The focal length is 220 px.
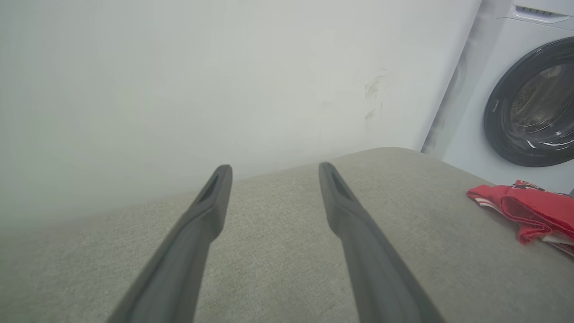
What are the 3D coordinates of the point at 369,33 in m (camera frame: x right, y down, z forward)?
(0.223, -0.319, 0.583)

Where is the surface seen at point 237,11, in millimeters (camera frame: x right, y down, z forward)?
(-87, -255, 391)

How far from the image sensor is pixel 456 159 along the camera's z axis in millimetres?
987

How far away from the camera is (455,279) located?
205mm

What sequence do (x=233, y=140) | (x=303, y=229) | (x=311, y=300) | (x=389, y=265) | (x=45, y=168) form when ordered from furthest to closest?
(x=233, y=140) → (x=45, y=168) → (x=303, y=229) → (x=311, y=300) → (x=389, y=265)

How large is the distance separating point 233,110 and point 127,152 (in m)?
0.208

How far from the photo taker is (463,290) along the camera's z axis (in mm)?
195

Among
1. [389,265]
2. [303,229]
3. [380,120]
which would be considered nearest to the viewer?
[389,265]

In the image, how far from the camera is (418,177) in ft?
1.284

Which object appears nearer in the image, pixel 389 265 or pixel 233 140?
pixel 389 265

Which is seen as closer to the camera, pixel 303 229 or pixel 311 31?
pixel 303 229

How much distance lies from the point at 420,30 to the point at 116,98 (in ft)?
2.750

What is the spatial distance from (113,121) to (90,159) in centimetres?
7.4

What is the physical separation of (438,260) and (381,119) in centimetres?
61.0

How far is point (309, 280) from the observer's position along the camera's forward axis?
192 mm

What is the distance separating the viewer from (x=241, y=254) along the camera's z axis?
21.3 cm

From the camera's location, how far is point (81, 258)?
197mm

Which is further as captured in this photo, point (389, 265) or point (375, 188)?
point (375, 188)

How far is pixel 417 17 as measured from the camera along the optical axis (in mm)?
661

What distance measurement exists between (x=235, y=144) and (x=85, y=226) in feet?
0.973

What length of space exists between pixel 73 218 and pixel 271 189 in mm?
362

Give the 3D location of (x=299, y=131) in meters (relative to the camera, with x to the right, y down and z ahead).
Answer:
(0.034, -0.058, 0.580)

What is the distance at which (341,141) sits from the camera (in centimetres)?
69.2
